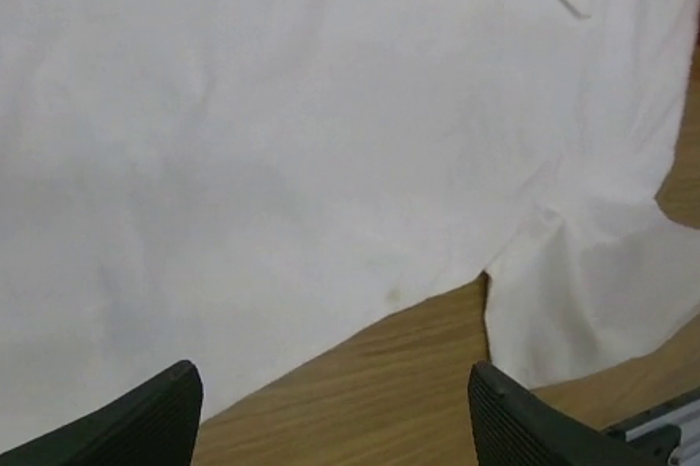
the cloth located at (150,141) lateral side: left
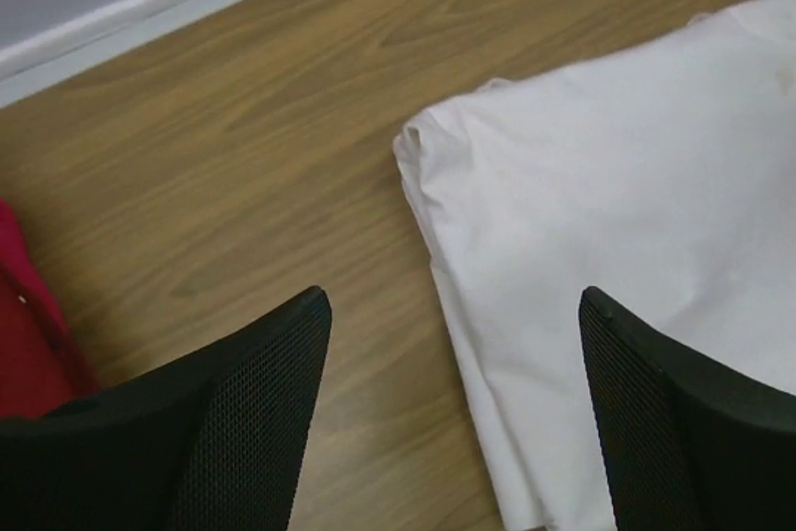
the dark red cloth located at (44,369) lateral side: left
